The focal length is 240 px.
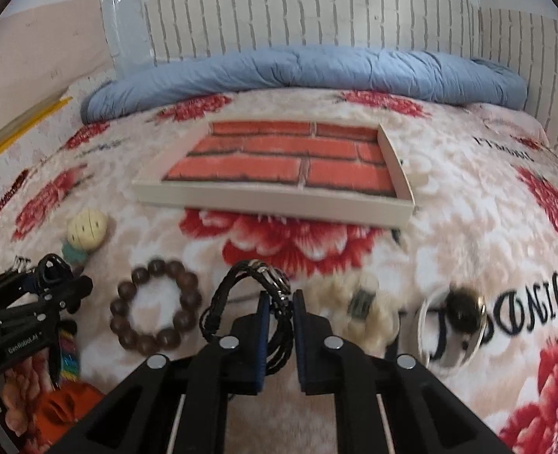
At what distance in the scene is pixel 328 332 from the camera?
0.282 feet

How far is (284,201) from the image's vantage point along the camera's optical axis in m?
0.233

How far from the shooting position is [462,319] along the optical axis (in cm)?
13.5

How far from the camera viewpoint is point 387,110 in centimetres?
48.9

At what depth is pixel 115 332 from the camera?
151 millimetres

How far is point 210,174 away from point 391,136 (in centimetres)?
33.4

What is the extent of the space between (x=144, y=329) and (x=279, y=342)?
13.0cm

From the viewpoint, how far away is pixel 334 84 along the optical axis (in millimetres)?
679

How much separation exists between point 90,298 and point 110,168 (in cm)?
32.8

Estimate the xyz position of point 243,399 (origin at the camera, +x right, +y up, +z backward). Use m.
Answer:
(-0.023, -0.111, -0.124)

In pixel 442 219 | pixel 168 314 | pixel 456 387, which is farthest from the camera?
pixel 442 219

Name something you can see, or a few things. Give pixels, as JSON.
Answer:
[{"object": "black braided cord bracelet", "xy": [248, 297]}]

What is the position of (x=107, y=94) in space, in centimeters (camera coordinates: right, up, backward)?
(-77.1, 60.5, -74.1)

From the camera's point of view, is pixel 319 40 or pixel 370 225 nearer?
pixel 370 225

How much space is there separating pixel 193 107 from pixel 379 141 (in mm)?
556

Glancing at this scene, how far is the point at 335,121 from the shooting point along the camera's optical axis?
1.276 ft

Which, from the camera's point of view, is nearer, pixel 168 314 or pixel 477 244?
pixel 168 314

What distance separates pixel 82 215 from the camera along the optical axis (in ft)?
0.712
